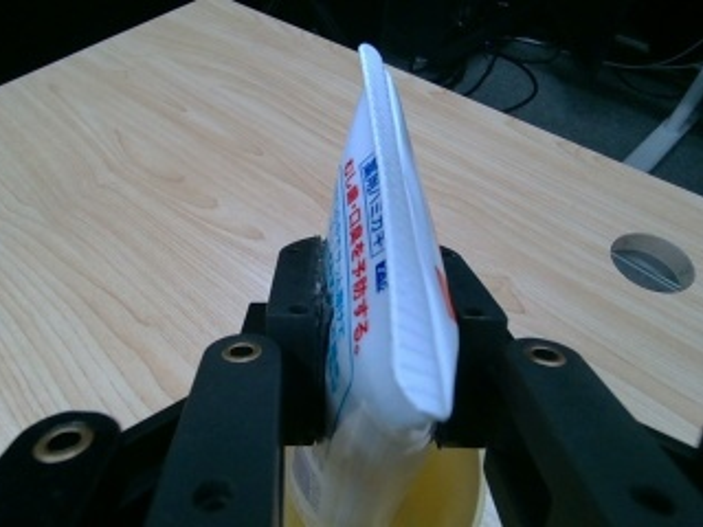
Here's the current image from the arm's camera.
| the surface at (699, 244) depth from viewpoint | 0.33m |
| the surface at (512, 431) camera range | 0.07m |
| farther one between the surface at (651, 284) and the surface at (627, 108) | the surface at (627, 108) |
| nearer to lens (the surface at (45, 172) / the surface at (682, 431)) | the surface at (682, 431) |
